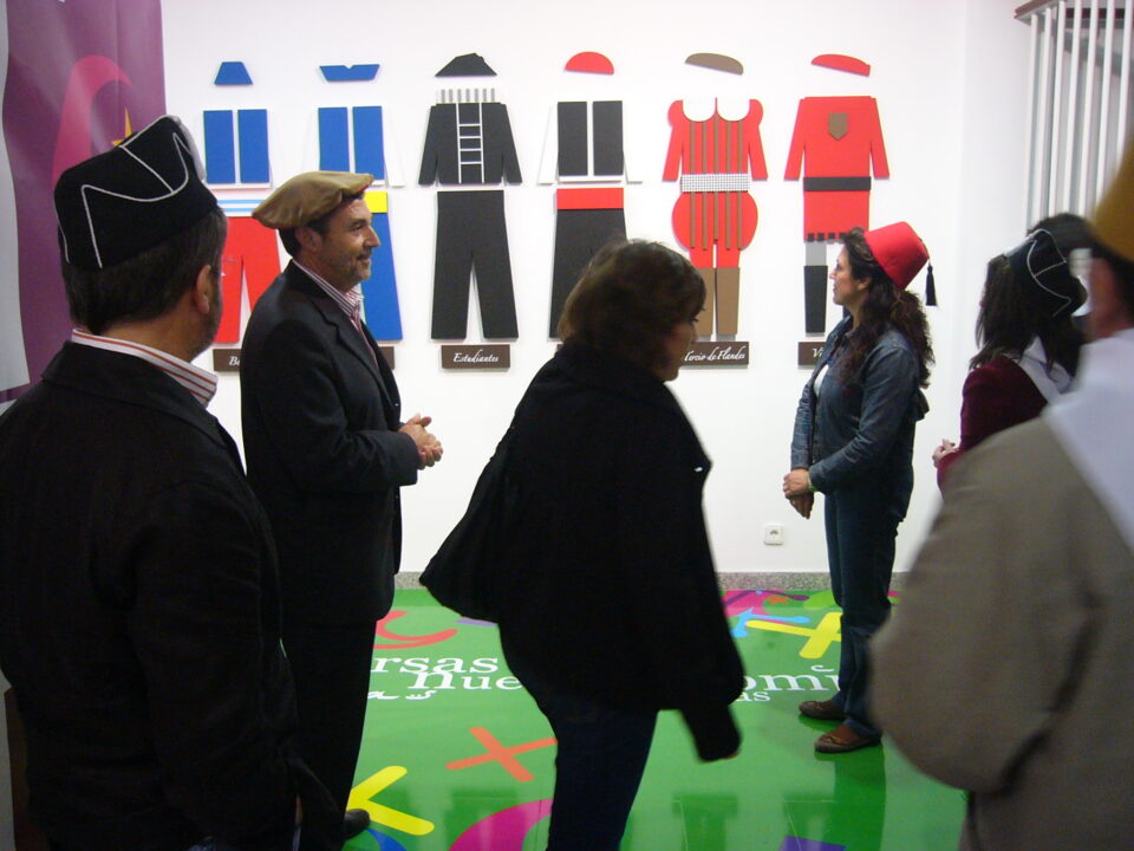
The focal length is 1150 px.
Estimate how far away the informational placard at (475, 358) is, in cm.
503.4
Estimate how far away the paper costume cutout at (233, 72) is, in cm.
500.2
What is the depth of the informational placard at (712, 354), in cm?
498.4
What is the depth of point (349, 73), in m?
4.850
